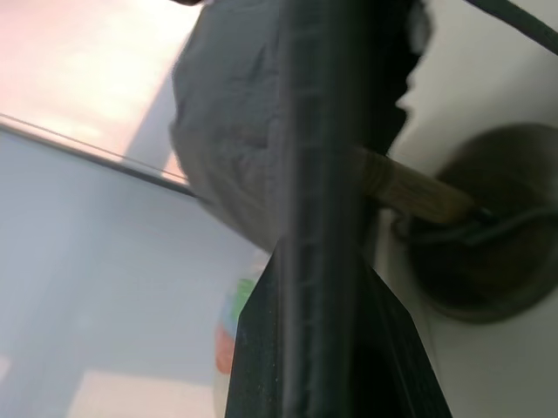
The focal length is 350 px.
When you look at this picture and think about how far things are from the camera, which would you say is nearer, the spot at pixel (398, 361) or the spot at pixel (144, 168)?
The spot at pixel (398, 361).
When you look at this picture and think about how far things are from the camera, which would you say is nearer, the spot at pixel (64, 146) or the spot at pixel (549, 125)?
The spot at pixel (549, 125).
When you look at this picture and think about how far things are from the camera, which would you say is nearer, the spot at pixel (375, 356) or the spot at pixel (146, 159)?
The spot at pixel (375, 356).
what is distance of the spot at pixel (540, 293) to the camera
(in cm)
20.9 cm.
